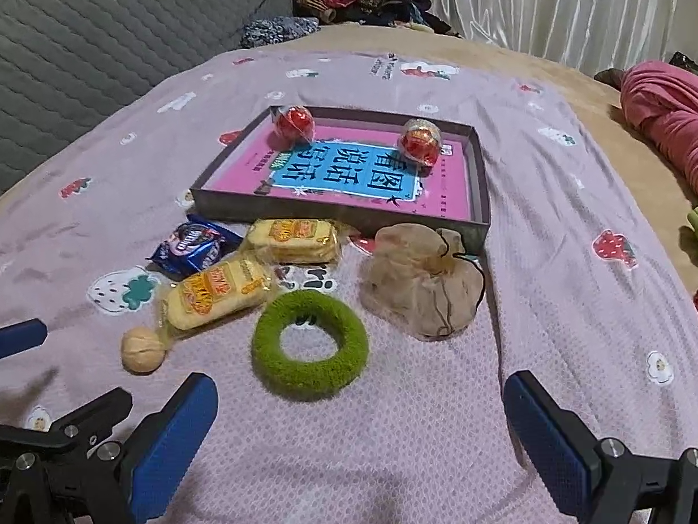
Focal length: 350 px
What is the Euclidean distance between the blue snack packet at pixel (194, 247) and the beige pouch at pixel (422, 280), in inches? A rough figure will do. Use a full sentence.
The straight-line distance between the blue snack packet at pixel (194, 247) and the beige pouch at pixel (422, 280) is 8 inches.

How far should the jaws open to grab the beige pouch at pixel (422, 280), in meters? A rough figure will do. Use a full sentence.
The real-world width of the beige pouch at pixel (422, 280) is close to 0.09 meters.

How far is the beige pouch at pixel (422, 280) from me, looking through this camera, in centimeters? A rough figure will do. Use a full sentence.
From the lens, the beige pouch at pixel (422, 280) is about 24 centimeters away.

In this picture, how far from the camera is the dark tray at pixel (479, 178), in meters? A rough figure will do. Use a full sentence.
The z-distance from the camera to the dark tray at pixel (479, 178) is 0.37 meters.

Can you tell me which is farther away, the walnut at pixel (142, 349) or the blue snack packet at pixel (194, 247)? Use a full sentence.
Between the blue snack packet at pixel (194, 247) and the walnut at pixel (142, 349), the one that lies farther from the camera is the blue snack packet.

